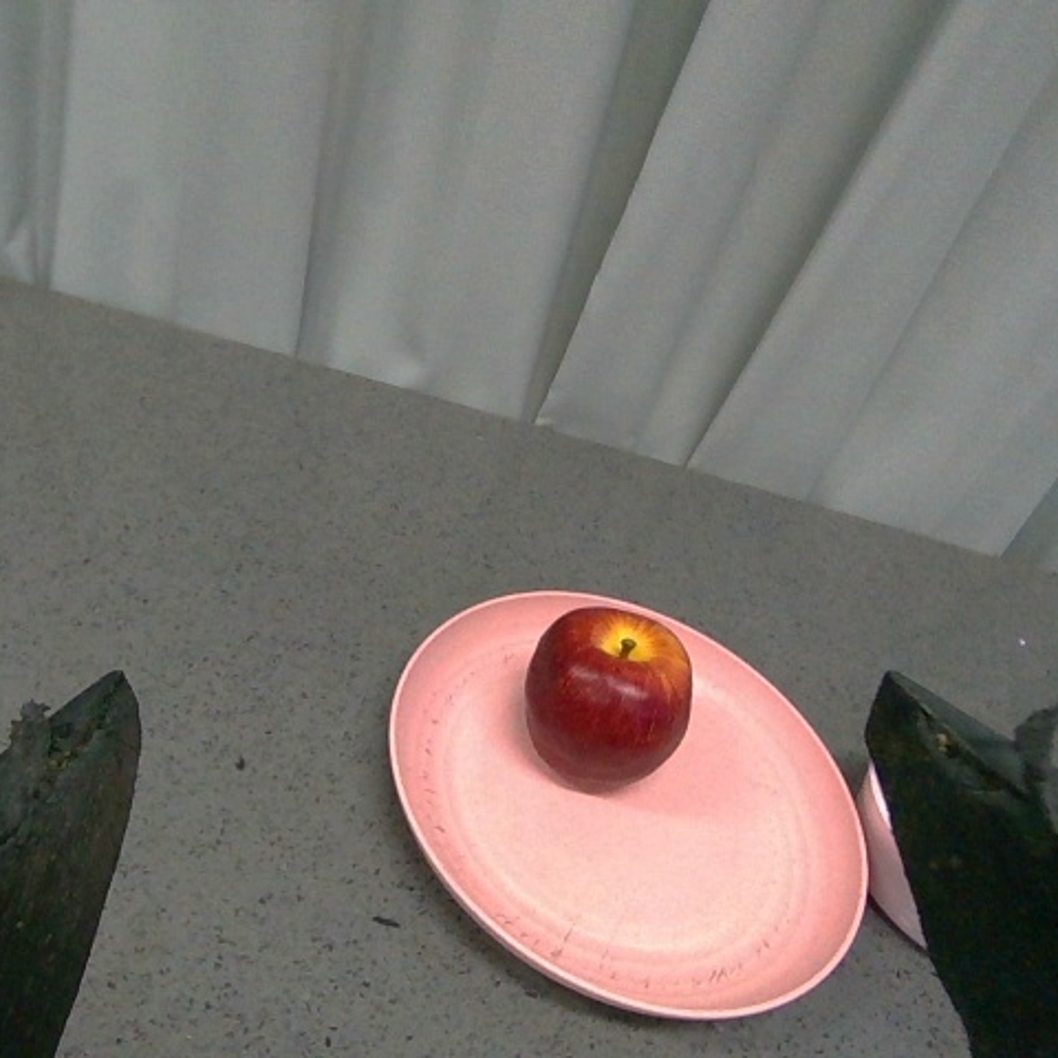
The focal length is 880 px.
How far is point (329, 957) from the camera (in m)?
0.336
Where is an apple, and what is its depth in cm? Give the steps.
Pixel: (609, 671)
Edge pixels: (608, 607), (608, 785)
Size in the image = 785 − 607 = 178 px
Real size ≈ 8.1 cm
Depth = focal length × real size / size in the image = 880 × 8.1 / 178 = 40.0 cm
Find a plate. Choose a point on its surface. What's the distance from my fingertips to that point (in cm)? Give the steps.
Where the fingertips would meet: pixel (504, 701), depth ≈ 10.2 cm
Plate: pixel (697, 891), depth ≈ 38.7 cm
Ahead = object depth − fingertip depth = 38.7 − 10.2 = 28.5 cm
Right of the fingertips ≈ 11.5 cm
Down from the fingertips ≈ 13.6 cm
Total distance = √(ahead² + right² + down²) = √(28.5² + 11.5² + 13.6²) = 33.6 cm
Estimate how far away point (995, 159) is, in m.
0.540
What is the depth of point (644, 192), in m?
0.568
